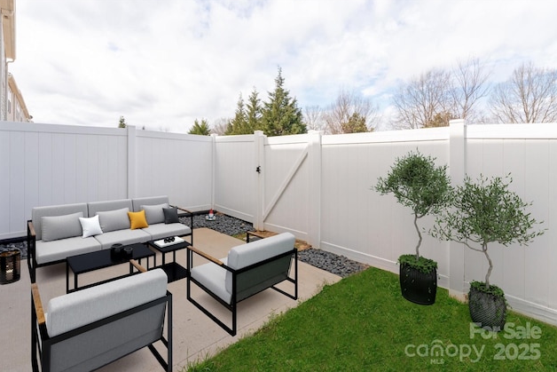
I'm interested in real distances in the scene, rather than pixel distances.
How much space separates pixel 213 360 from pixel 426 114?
62.0 ft

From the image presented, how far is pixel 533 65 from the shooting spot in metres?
13.3

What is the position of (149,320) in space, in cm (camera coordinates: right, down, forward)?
(-120, 125, 247)

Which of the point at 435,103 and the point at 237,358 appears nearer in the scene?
the point at 237,358

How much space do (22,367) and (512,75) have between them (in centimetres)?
2033

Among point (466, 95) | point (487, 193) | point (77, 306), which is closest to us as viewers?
point (77, 306)

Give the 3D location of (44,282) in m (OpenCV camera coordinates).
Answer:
(-3.80, 1.57, 4.30)

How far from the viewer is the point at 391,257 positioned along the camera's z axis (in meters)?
4.95

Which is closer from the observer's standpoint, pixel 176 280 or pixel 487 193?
pixel 487 193

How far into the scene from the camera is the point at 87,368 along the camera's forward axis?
7.18 ft

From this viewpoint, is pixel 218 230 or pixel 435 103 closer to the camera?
pixel 218 230

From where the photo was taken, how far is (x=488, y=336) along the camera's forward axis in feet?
10.3

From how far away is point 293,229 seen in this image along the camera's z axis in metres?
6.81

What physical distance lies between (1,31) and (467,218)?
44.7 ft

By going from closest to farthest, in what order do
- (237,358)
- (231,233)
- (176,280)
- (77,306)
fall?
(77,306), (237,358), (176,280), (231,233)

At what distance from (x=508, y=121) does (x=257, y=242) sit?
16984 millimetres

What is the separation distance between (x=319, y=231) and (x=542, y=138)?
400 cm

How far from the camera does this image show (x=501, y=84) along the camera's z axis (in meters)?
14.5

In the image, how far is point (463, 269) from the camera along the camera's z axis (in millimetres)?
4055

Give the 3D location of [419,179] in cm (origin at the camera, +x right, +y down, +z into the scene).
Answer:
(201, -9, 381)

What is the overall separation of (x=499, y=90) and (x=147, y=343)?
19.3m

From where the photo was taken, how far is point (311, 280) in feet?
15.0

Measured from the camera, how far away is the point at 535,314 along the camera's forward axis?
3.53 m
